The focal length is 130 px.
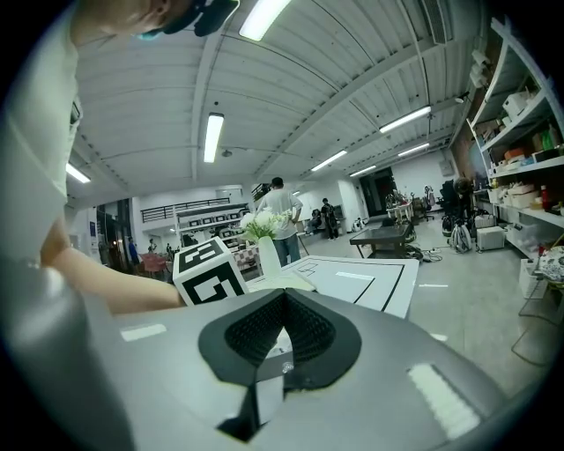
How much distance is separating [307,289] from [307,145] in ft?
11.520

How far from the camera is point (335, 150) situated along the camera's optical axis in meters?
3.488

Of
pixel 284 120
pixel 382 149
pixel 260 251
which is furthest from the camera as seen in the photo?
pixel 382 149

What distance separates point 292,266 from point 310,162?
13.568 ft

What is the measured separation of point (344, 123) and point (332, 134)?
1.300ft

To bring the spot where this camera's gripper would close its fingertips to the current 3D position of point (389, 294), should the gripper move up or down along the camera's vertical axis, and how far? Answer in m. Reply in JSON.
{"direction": "down", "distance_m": 0.127}

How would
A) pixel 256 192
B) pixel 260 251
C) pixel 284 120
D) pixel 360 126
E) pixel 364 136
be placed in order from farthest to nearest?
pixel 256 192, pixel 364 136, pixel 360 126, pixel 284 120, pixel 260 251

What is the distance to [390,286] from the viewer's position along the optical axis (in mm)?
286

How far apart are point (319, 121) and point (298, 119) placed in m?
0.400

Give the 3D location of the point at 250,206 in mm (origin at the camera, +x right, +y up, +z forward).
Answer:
(-1011, 517, 3937)

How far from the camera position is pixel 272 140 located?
258.7 cm

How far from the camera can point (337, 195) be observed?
4.538m

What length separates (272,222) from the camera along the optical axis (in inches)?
18.01

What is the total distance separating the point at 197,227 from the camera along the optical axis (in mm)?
2799

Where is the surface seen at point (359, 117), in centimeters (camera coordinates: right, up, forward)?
(154.1, 218.2, 208.5)

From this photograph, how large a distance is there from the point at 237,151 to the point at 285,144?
1.095 meters

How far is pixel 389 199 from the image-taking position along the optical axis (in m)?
2.906

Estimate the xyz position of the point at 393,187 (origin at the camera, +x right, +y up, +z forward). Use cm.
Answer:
(384.0, 128.0, 381.0)

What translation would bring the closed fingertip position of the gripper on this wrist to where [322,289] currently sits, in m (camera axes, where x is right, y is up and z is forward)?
(0.132, -0.164, 0.295)

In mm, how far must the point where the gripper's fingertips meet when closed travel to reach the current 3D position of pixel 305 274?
480

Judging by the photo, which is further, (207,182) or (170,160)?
(207,182)

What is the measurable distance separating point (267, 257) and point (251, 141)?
272.9 centimetres

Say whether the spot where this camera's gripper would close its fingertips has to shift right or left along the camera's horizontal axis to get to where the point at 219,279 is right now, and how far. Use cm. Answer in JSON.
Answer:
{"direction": "left", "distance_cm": 5.7}

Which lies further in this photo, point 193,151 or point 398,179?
point 398,179

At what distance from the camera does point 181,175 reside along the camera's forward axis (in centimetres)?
281.8

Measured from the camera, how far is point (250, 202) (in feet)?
13.018

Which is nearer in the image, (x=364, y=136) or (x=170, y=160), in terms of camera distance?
(x=170, y=160)
